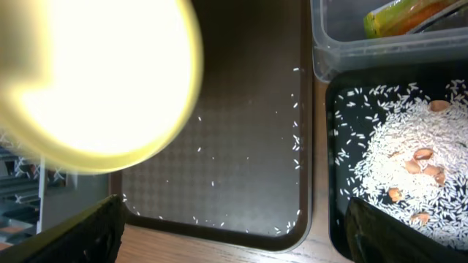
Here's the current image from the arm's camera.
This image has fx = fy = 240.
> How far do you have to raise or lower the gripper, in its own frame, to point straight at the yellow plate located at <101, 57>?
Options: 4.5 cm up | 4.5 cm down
4.5 cm up
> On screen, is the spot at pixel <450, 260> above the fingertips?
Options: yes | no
no
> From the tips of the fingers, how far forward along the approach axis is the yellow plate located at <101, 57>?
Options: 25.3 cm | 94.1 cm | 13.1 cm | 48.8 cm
13.1 cm
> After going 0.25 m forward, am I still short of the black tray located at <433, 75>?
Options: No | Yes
No
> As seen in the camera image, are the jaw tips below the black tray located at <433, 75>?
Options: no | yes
yes
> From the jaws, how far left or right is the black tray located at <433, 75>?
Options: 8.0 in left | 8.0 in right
8.0 in right
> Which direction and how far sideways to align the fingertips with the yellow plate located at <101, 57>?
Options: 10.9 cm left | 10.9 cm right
10.9 cm left
